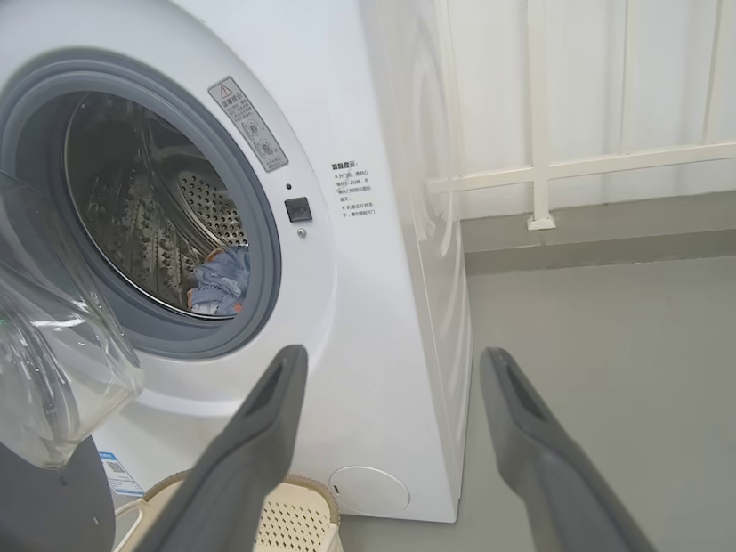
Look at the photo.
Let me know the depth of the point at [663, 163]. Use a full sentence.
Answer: The distance between the lens and the point at [663, 163] is 44.8 inches.
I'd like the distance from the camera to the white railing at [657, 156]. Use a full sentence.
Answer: The white railing at [657, 156] sits 44.6 inches from the camera.
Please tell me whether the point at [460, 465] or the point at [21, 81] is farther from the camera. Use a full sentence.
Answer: Of the pair the point at [460, 465] and the point at [21, 81], the one farther out is the point at [460, 465].
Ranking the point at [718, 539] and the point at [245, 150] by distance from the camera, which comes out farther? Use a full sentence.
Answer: Comparing the point at [718, 539] with the point at [245, 150], the object at greater depth is the point at [718, 539].
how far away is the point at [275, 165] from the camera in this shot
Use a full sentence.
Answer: By my estimate, the point at [275, 165] is 15.8 inches from the camera.
